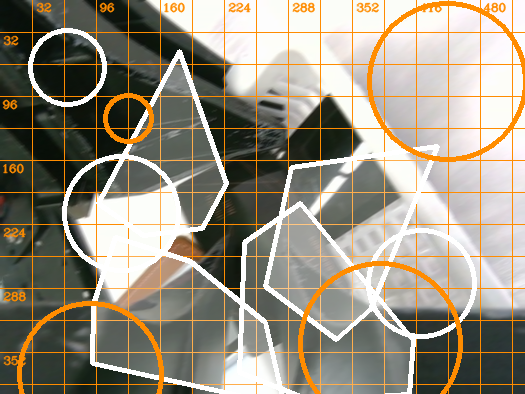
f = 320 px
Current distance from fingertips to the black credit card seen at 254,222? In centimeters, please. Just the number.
1.0
